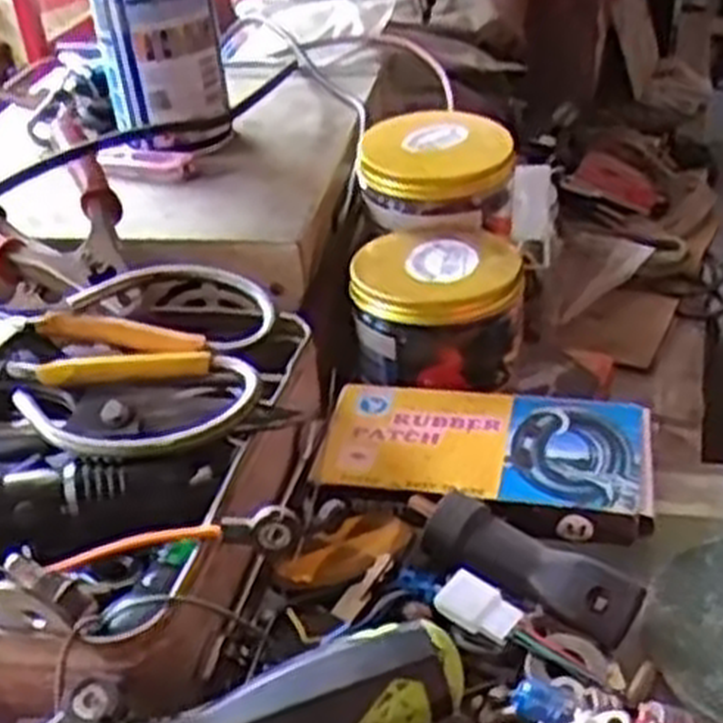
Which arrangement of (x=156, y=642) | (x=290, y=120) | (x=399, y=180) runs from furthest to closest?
1. (x=290, y=120)
2. (x=399, y=180)
3. (x=156, y=642)

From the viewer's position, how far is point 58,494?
0.38 m

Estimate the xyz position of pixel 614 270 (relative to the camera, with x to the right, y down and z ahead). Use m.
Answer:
(0.193, -0.069, 0.800)

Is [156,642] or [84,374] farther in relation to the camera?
[84,374]

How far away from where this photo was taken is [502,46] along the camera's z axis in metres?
0.94

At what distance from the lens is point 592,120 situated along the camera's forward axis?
1061 mm

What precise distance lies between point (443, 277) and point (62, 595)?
0.24 meters

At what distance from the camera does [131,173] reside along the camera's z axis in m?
0.61

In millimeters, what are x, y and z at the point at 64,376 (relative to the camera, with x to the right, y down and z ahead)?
(-115, 6, 413)

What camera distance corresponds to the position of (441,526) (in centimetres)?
40.4

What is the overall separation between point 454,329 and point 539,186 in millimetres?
277

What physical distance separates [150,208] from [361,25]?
0.35 m

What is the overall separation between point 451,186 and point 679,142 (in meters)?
0.57

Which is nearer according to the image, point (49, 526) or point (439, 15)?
point (49, 526)

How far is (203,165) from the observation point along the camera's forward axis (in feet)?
1.99

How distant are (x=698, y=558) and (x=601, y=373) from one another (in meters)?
0.16

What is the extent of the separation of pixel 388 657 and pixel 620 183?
0.70m

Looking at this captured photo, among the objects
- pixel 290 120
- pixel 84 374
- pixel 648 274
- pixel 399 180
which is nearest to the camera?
pixel 84 374

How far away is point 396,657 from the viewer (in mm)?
308

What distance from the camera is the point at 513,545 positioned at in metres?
0.39

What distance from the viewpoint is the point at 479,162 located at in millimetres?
553

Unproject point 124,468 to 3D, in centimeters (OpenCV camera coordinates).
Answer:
(-8.5, 3.9, 38.1)
